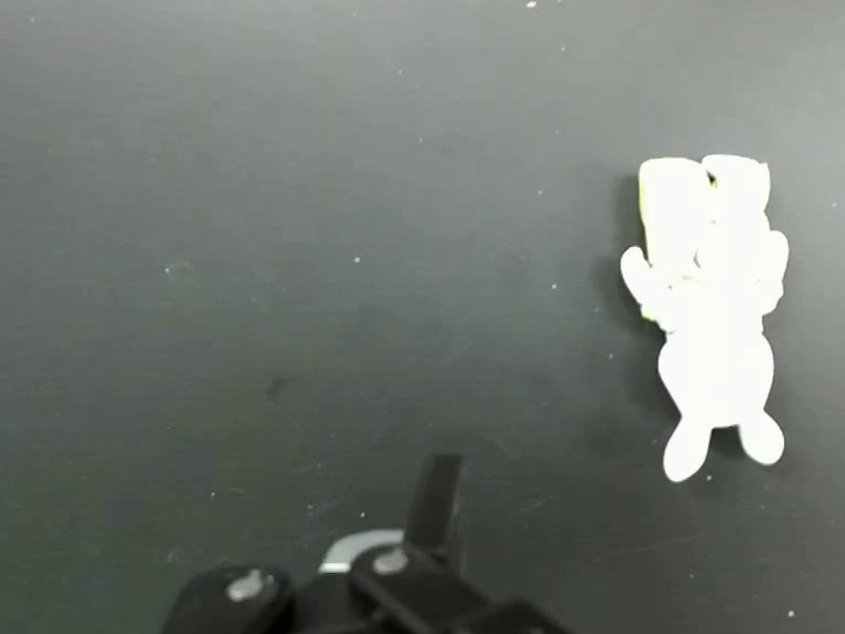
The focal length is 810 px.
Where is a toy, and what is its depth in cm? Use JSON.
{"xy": [717, 327], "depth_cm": 23.8}
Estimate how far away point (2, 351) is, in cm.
28.7
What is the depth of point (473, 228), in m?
0.26
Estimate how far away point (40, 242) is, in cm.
27.8
